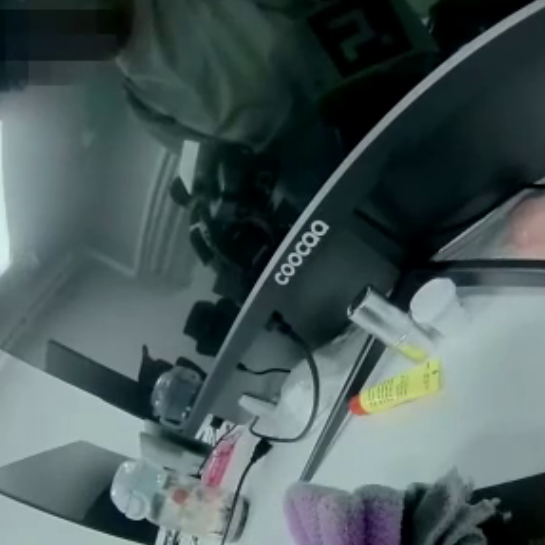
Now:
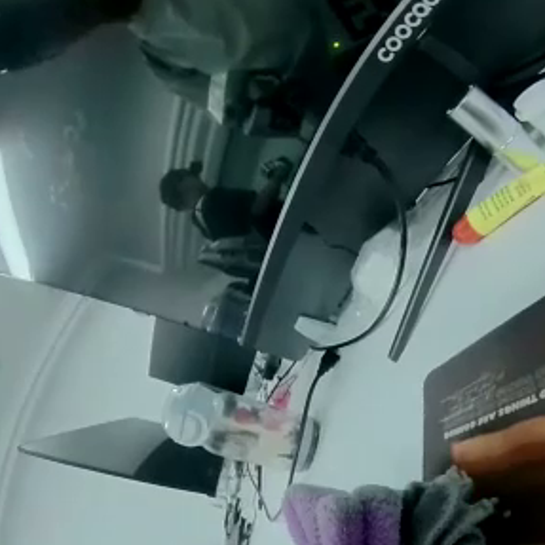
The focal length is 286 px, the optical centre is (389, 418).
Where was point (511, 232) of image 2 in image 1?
[388, 423]
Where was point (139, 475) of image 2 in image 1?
[86, 521]
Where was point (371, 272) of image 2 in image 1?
[294, 397]
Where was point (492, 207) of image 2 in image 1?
[377, 399]
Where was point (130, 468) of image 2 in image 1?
[77, 513]
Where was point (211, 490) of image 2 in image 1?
[151, 542]
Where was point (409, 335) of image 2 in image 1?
[314, 470]
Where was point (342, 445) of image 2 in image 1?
[261, 537]
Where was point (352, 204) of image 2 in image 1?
[279, 344]
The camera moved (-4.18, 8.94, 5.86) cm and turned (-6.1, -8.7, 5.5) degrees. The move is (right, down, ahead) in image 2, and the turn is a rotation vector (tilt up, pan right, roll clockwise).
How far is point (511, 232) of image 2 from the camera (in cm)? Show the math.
Match in image 1: (388, 423)
Lens distortion: too large to triangulate
Depth ≈ 14.4 cm
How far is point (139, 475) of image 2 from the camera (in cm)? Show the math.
Match in image 1: (86, 521)
Lens distortion: too large to triangulate
Depth ≈ 37.1 cm
